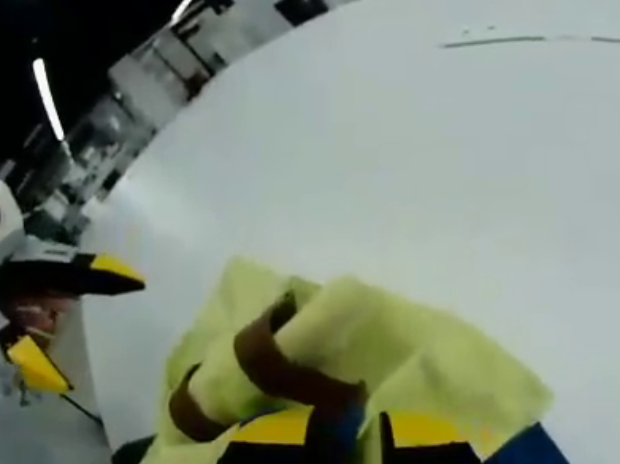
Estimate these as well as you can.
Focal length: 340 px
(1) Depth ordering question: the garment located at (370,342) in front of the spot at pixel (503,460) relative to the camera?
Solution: no
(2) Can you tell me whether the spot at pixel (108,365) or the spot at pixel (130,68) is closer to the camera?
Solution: the spot at pixel (108,365)
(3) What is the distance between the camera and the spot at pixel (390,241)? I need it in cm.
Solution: 19.7 centimeters
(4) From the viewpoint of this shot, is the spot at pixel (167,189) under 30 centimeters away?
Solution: no
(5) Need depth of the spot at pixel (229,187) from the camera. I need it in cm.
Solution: 41.3 centimeters
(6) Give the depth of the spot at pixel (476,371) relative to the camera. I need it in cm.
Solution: 11.2 centimeters
